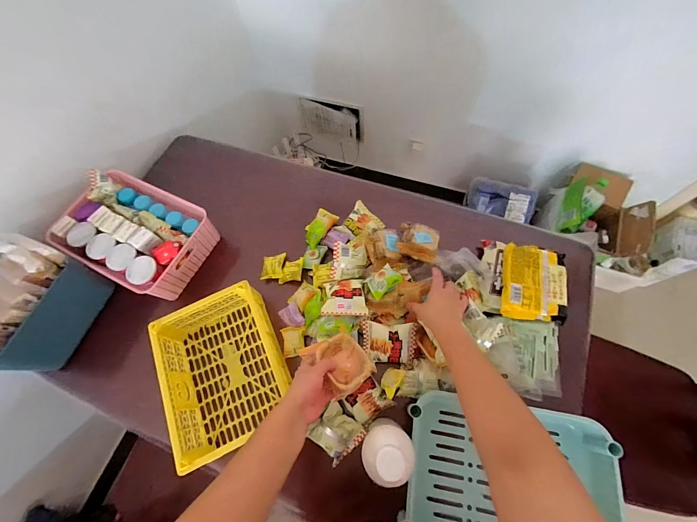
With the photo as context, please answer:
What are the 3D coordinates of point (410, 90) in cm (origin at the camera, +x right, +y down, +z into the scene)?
(25.1, -69.1, 124.5)

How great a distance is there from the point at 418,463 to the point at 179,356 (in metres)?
0.55

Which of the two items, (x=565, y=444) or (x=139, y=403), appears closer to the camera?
(x=565, y=444)

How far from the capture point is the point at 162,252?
0.70 meters

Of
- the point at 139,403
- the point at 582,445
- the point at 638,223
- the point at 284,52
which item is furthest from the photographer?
the point at 284,52

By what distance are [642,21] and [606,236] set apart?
2.533 ft

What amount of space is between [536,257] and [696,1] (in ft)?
3.65

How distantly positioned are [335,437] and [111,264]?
2.014 feet

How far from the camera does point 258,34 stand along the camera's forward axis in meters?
1.16

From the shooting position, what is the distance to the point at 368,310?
66.7 centimetres

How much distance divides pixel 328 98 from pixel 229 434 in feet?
4.24

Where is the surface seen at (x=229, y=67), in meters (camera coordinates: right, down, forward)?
(-0.460, -0.744, 1.181)

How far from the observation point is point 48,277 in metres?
0.63

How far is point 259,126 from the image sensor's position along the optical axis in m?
1.35

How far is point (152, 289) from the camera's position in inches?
26.38

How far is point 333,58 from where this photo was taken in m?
1.24

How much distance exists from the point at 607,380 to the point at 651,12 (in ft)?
4.17

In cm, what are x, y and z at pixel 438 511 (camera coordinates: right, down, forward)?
(16.5, 46.2, 56.4)

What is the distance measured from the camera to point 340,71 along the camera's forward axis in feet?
4.15

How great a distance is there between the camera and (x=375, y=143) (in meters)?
1.44

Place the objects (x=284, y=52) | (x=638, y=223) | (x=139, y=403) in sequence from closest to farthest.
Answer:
(x=139, y=403), (x=638, y=223), (x=284, y=52)

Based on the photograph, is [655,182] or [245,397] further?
[655,182]

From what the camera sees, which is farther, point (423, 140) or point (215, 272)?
point (423, 140)
